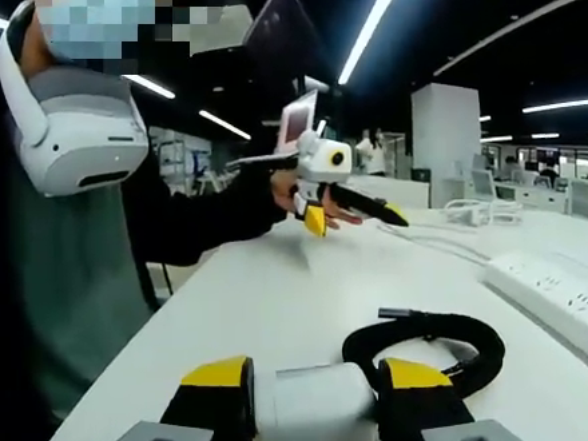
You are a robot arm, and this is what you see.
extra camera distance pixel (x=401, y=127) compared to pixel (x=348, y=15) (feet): 9.3
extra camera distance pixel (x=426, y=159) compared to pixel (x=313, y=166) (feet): 14.2
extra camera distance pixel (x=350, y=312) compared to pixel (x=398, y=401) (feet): 0.5
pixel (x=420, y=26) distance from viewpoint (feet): 9.3
